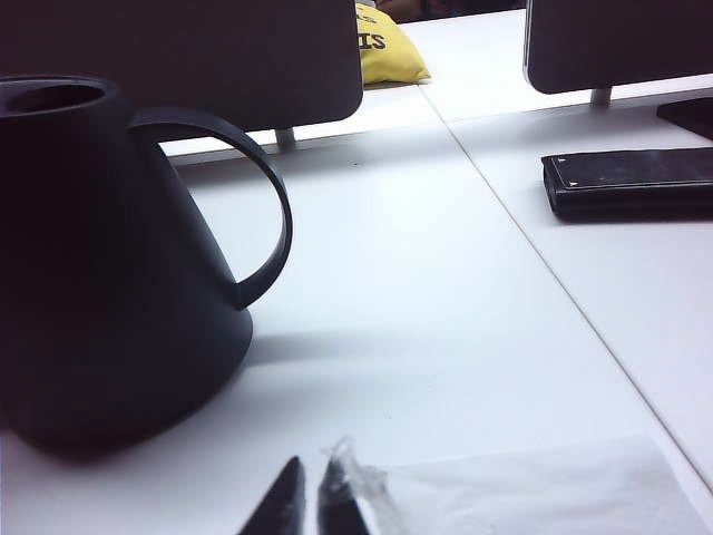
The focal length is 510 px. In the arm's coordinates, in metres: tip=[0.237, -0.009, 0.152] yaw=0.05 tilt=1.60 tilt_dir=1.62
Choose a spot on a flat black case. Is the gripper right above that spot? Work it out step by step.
Flat black case: at (630, 182)
Spot straight below the gripper: below the picture
Gap right in the picture ≈ 0.211 m
Gap up in the picture ≈ 0.335 m
Picture right, in the arm's axes = (cos(yaw), sin(yaw)) = (cos(0.05), sin(0.05)) = (0.999, 0.050)
Picture up, in the arm's axes = (-sin(yaw), cos(yaw)) = (-0.050, 0.999)
Move = gap right × picture right + gap up × picture up = 0.211 × (0.999, 0.050) + 0.335 × (-0.050, 0.999) = (0.194, 0.345) m
Goal = tip + move = (0.237, -0.009) + (0.194, 0.345) = (0.431, 0.336) m
Length of the move = √(0.194² + 0.345²) = 0.396 m
Lined up (within 0.02 m)? 0.396 ≥ 0.02, so no
